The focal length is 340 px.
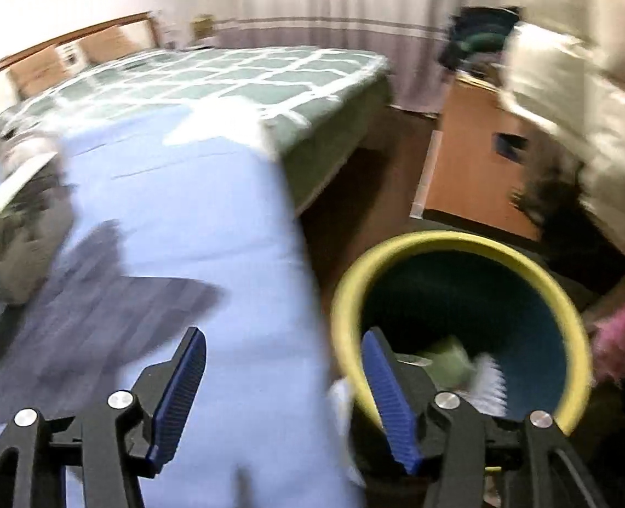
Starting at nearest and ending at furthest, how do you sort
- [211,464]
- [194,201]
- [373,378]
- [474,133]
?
[373,378] < [211,464] < [194,201] < [474,133]

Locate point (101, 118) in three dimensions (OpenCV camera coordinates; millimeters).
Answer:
(-848, -557, 1094)

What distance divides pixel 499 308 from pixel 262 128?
0.363 meters

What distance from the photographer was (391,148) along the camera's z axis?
7.341 feet

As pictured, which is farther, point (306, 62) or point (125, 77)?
point (125, 77)

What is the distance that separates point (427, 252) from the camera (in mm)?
329

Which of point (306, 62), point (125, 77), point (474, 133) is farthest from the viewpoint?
point (125, 77)

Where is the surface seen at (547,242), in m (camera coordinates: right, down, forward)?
(0.310, -0.014, 0.363)

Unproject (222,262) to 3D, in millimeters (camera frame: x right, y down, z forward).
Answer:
(-62, 6, 227)

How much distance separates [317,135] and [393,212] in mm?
711

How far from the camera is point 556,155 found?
1.541 feet

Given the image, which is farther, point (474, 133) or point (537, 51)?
point (474, 133)

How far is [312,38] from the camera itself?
2562 mm

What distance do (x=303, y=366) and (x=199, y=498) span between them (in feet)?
0.288

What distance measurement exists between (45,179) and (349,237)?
1.376 metres

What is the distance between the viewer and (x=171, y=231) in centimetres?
25.0

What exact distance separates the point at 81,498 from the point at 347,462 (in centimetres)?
13.5

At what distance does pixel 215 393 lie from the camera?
157mm

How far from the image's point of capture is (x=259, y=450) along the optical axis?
13.6 centimetres

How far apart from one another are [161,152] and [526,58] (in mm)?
426

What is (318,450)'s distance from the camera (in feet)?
0.452

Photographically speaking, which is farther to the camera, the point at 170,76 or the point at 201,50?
the point at 201,50

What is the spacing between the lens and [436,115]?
2.561 m
